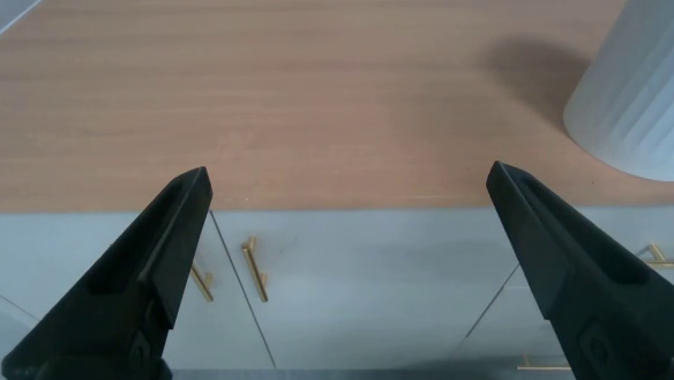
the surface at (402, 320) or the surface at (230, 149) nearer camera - the surface at (230, 149)
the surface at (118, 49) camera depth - 23.7 inches
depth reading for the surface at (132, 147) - 17.5 inches
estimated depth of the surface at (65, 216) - 15.5 inches
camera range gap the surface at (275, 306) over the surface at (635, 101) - 11.0 inches
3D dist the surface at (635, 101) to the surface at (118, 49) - 27.7 inches
